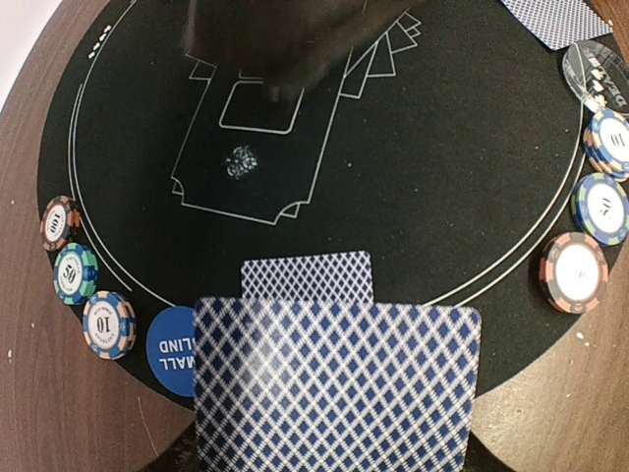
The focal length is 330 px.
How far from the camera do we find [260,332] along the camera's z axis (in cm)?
6.6

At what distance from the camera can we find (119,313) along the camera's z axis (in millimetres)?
160

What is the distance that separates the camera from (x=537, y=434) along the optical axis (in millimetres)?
127

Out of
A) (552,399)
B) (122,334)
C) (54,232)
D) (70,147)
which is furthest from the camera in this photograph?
(70,147)

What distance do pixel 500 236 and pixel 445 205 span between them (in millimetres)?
32

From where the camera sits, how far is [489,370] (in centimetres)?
13.6

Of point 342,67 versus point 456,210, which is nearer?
point 456,210

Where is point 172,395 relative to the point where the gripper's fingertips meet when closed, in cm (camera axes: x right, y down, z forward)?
(-8.4, 2.9, 6.4)

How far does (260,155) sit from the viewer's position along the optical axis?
0.171m

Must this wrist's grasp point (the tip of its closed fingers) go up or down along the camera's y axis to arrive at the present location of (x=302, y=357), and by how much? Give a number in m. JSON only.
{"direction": "up", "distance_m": 0.031}

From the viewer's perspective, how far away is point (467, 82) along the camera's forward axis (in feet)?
0.525

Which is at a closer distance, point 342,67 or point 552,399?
point 552,399

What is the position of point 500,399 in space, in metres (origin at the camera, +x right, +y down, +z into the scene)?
(0.087, 0.075, 0.134)

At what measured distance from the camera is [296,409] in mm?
61

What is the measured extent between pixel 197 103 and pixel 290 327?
176 millimetres

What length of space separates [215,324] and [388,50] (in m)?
0.180

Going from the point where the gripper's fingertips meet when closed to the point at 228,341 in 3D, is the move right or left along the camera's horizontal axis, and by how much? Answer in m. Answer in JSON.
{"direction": "left", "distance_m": 0.021}

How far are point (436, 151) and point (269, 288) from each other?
0.352 ft

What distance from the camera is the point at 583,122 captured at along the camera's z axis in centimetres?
14.5

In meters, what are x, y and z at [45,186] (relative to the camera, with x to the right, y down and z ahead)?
(-0.227, -0.049, 0.202)

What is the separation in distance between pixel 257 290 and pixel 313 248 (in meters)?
0.034

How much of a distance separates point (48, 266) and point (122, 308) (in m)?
0.103

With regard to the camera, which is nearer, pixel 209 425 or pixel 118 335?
pixel 209 425

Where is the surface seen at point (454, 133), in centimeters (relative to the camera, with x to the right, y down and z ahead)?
(6.9, -5.9, 15.7)

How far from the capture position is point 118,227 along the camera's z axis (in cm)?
18.0

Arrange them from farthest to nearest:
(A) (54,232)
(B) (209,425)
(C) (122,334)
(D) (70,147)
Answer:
(D) (70,147) > (A) (54,232) > (C) (122,334) > (B) (209,425)

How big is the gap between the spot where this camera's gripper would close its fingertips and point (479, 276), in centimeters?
9.6
